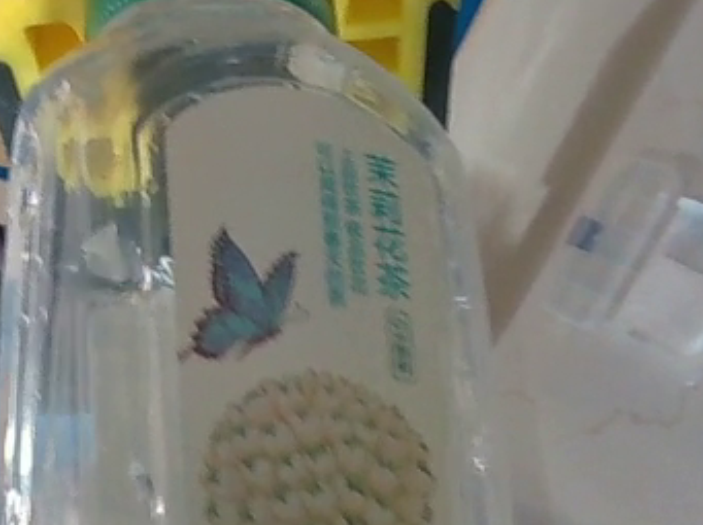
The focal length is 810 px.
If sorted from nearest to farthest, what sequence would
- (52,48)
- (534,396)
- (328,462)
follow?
(328,462) → (52,48) → (534,396)

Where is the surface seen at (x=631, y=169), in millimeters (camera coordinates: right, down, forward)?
(210, -68, 647)

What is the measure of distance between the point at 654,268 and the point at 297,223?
54.7cm

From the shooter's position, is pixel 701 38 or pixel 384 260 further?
pixel 701 38

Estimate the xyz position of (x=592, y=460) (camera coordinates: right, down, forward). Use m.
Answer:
(0.167, 0.139, 0.573)

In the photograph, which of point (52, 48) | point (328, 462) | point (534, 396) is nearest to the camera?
point (328, 462)

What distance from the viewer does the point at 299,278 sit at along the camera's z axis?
81 millimetres

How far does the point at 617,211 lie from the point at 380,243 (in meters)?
0.587

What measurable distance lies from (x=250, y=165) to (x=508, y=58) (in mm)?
667

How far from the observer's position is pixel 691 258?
0.566m

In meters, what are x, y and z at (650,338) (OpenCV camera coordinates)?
(0.201, 0.053, 0.568)

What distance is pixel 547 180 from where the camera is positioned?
2.513ft

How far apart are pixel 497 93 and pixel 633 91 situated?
107 millimetres

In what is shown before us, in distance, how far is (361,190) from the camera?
0.089 meters

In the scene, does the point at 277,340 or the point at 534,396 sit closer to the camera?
the point at 277,340

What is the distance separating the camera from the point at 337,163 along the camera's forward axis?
0.292 feet

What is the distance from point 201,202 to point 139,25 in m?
0.034

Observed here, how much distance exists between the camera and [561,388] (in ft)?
2.062

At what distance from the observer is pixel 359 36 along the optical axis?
151mm

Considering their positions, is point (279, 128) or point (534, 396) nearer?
point (279, 128)

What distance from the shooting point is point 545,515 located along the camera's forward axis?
58.9cm

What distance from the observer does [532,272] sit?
71.1 centimetres

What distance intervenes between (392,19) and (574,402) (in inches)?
19.93
